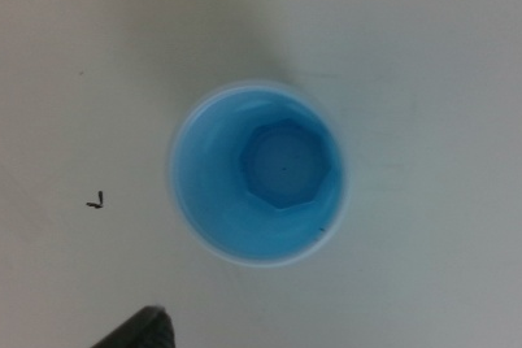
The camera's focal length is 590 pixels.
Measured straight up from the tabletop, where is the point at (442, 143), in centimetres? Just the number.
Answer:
0.0
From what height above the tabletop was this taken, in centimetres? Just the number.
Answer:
29.3
